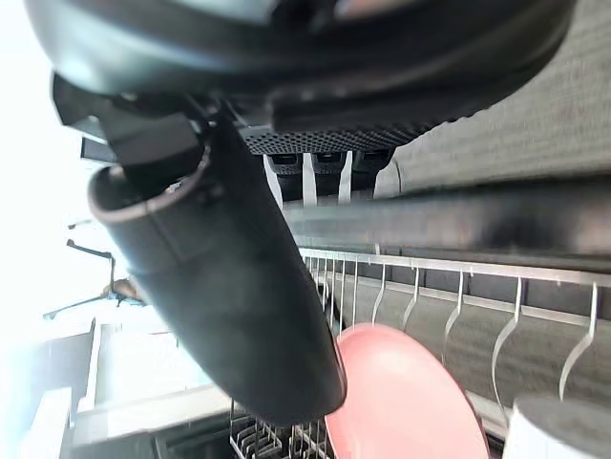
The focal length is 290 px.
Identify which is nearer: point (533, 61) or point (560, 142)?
point (533, 61)

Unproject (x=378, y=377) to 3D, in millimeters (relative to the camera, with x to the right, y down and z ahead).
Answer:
(71, 147, 298)

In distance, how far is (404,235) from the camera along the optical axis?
0.11m

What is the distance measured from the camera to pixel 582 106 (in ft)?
1.76

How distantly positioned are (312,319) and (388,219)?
61mm

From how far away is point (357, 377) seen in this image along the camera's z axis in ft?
1.04

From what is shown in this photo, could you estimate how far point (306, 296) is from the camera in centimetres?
6.3

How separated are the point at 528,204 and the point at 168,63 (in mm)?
93

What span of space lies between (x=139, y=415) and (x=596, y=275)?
0.62 m

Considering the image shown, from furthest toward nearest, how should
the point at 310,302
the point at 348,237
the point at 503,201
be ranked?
the point at 348,237 → the point at 503,201 → the point at 310,302

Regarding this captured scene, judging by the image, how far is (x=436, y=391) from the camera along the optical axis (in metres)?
0.24

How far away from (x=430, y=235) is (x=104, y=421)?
0.59 m

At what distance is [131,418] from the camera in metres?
0.47

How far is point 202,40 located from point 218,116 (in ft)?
0.04

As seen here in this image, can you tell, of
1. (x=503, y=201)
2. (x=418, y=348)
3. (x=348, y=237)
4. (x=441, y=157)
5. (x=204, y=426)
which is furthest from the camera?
(x=441, y=157)

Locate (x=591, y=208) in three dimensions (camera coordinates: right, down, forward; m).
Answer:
(0.073, -0.007, 0.073)

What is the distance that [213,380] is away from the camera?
0.06 meters

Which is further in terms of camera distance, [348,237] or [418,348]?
[418,348]

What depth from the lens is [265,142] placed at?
7.6cm

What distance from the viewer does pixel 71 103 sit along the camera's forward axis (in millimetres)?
41

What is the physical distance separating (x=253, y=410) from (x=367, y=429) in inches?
12.10

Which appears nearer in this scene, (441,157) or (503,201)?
(503,201)

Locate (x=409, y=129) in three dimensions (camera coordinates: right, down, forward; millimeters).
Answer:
(24, -26, 71)
